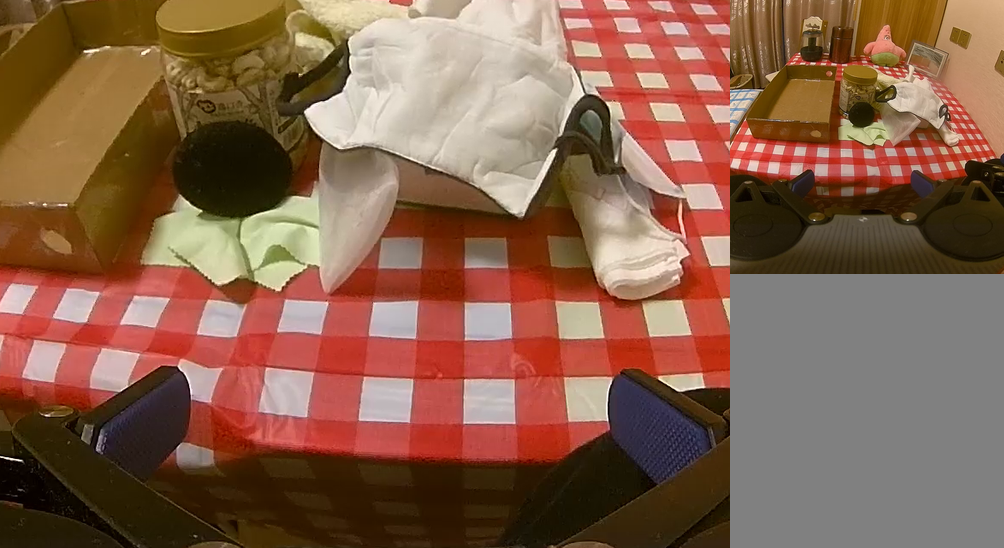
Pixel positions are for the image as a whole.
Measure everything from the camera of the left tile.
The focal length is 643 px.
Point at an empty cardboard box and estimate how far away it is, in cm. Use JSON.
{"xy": [17, 150], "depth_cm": 52.7}
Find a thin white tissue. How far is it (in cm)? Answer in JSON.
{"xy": [351, 219], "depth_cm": 37.6}
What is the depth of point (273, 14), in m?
0.405
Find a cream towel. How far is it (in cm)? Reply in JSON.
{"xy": [334, 9], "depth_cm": 48.8}
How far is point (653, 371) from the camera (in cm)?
33.1
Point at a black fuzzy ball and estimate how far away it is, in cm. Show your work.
Location: (231, 172)
Edges: (227, 217), (239, 120)
Span in the image = sqrt((239 - 227)^2 + (217 - 120)^2) = 98 px
Physical span ≈ 6.8 cm
Distance from the camera = focal length * physical span / span in the image = 643 * 6.8 / 98 = 44.6 cm
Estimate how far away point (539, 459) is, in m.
0.300
